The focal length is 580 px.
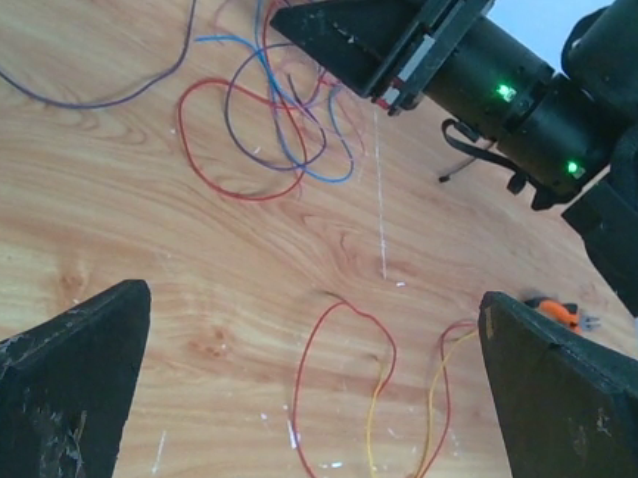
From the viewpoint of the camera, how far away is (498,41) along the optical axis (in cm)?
30.2

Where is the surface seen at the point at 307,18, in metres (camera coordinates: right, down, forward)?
(-0.007, -0.133, 0.343)

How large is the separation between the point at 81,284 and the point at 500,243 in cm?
43.4

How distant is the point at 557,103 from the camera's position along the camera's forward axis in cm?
29.5

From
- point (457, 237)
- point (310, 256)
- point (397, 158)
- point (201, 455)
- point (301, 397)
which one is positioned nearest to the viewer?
point (201, 455)

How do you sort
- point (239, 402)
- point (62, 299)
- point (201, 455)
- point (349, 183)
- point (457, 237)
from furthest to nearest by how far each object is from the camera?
point (457, 237), point (349, 183), point (239, 402), point (201, 455), point (62, 299)

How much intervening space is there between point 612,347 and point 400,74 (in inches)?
23.18

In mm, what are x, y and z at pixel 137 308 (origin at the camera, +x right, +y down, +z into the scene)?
(-45, 17, 141)

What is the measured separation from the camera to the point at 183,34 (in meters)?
0.37

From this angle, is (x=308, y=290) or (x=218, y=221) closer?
(x=218, y=221)

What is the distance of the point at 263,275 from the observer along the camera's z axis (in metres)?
0.38

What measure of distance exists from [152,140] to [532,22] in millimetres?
545

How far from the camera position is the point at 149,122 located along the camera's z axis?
342 millimetres

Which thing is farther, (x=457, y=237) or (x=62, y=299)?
(x=457, y=237)

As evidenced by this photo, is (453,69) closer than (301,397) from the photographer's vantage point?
Yes

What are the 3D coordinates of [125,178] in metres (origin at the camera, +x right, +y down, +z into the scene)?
(-0.109, -0.034, 0.324)

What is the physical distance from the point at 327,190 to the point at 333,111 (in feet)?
0.23

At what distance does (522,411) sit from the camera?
0.12m

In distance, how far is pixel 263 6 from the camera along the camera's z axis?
0.43m

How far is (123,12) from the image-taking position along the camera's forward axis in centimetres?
34.3

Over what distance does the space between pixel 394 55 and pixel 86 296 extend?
210mm

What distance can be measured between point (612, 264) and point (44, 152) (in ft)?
0.99

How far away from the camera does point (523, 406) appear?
0.385 ft
